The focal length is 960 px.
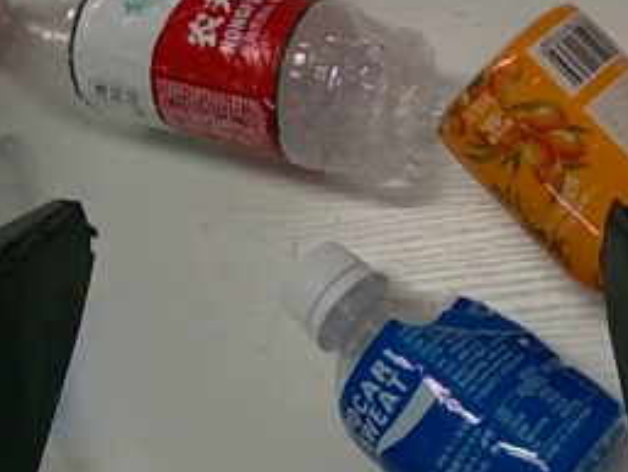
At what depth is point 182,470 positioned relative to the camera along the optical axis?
380 millimetres

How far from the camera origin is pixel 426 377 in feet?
0.945

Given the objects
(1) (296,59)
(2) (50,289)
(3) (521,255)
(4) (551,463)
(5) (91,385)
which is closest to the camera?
(2) (50,289)

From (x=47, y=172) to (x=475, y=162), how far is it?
21.2cm

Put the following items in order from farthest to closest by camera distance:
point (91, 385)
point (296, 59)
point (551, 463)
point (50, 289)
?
point (91, 385) → point (296, 59) → point (551, 463) → point (50, 289)

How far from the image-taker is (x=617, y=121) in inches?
10.69

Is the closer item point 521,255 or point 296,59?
point 296,59

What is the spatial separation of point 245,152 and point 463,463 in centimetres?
16.6

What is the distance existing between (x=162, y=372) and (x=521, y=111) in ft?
0.615

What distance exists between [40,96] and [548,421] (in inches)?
10.88

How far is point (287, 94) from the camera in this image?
32.6 centimetres

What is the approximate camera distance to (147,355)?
394mm

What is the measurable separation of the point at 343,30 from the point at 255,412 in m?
0.148

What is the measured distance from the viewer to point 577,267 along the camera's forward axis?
0.289m

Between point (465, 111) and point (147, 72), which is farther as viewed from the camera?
point (147, 72)

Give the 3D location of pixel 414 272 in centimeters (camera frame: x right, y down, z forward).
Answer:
(3.8, 1.3, 35.9)

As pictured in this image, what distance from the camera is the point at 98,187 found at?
41.7 cm

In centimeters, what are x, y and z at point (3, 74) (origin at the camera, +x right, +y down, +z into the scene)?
(-14.3, -7.5, 44.8)

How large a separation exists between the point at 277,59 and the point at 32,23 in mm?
117

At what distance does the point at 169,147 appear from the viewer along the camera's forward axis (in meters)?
0.408

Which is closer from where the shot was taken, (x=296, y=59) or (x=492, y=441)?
(x=492, y=441)

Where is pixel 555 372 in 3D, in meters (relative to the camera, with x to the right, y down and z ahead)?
(0.073, 0.041, 0.289)

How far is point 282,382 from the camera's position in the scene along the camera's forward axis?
371 mm
